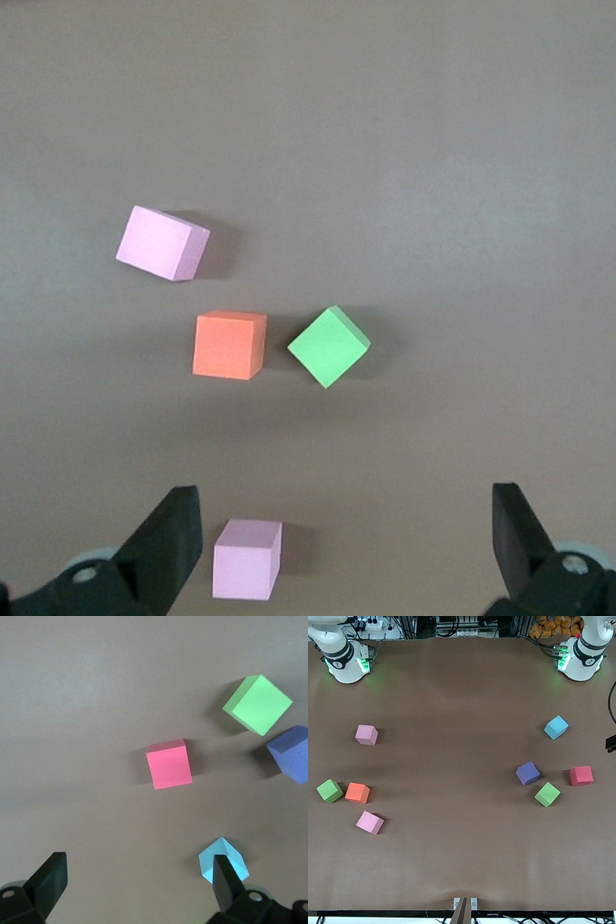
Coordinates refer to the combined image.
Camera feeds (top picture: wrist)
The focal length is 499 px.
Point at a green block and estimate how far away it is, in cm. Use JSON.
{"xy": [329, 348], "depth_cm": 51.1}
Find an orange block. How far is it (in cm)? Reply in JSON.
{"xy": [232, 345], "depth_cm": 51.1}
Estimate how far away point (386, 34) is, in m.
0.539
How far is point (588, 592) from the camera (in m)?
0.095
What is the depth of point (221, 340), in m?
0.511
